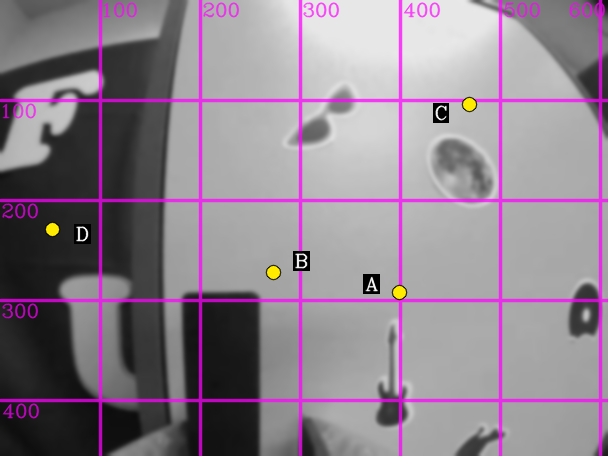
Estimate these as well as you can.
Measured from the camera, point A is 15cm away.
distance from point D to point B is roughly 62cm
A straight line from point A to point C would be 15cm long.
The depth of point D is 52cm.
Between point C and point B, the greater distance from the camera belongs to point C.
